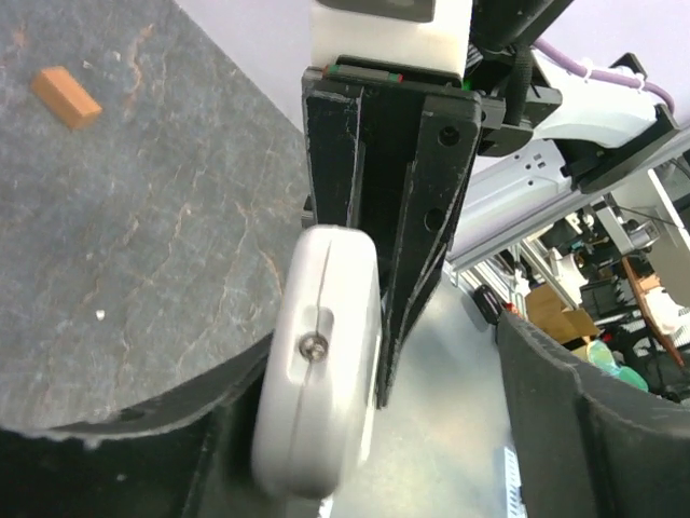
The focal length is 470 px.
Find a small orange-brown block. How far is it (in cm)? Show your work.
Location: (57, 89)
Edge pixels: (51, 110), (79, 84)
Apparent size = √((79 - 51)² + (110 - 84)²) = 38 px
True size ≈ 3.6 cm
Distance = focal length · true size / apparent size = 470 · 3.6 / 38 = 44.5 cm
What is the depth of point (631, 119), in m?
0.426
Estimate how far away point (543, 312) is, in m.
1.446
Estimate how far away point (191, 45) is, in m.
0.644
